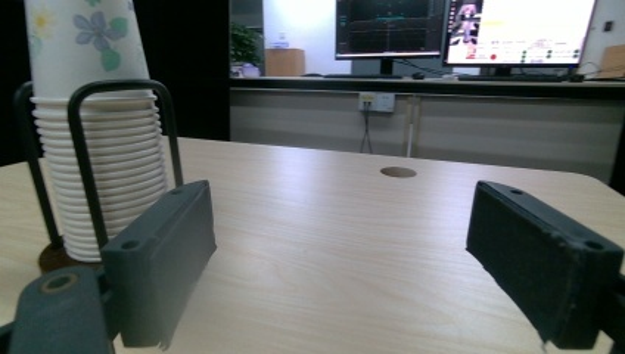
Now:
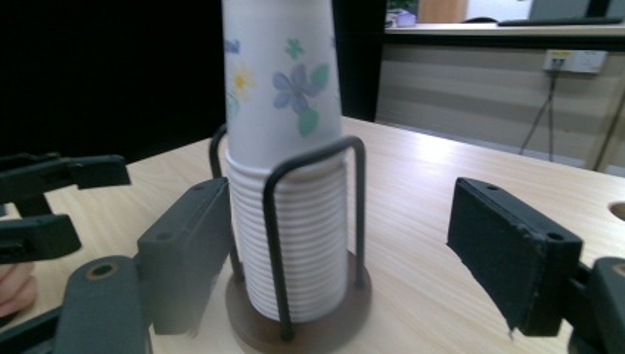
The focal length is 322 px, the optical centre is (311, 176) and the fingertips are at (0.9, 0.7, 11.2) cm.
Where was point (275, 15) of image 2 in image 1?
out of view
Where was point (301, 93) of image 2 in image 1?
[102, 35]
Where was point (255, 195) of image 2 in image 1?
[61, 125]
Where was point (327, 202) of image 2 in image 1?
[138, 135]
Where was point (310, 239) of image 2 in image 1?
[124, 168]
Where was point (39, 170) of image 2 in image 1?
out of view
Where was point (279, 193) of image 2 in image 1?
[86, 121]
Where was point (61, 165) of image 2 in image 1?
out of view
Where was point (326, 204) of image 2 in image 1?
[137, 136]
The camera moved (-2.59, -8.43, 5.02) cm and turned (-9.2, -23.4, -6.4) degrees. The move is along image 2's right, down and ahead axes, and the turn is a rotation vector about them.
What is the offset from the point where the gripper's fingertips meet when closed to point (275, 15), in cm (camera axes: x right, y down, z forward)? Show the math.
In image 1: out of view, so can't triangulate
Estimated depth ≈ 13.8 cm
Right of the camera = (x - centre x) × depth / focal length = (275 - 311) × 13.8 / 322 = -1.5 cm
Down from the camera = (y - centre y) × depth / focal length = (15 - 176) × 13.8 / 322 = -6.9 cm
Offset = (right, down, depth) - fingertips = (-1.5, -6.9, 13.8) - (0.9, 0.7, 11.2) = (-2.4, -7.6, 2.6) cm
Between the fingers? no
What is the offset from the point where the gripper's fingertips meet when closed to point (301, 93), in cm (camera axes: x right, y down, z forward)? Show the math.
In image 1: (102, 35)
Lens distortion: small
Without the rotation = (102, 35) rotated by (9.2, 23.4, 6.4) degrees = (265, -19)
Disparity in y = -19 - 93 = -112 px
Pixels from centre = -19 - 176 = -195 px
Depth = (focal length × move down - pixels from centre × move ahead) / disparity = (322 × (-8.43) - (-195) × 5.02) / (-112) = (-2714.46 - (-978.9)) / (-112) = -1735.56 / (-112) = 15.5 cm
Right of the camera = (x - centre x) × depth / focal length = (301 - 311) × 15.5 / 322 = -0.5 cm
Down from the camera = (y - centre y) × depth / focal length = (93 - 176) × 15.5 / 322 = -4.0 cm
Offset = (right, down, depth) - fingertips = (-0.5, -4.0, 15.5) - (0.9, 0.7, 11.2) = (-1.4, -4.7, 4.3) cm
Between the fingers? no
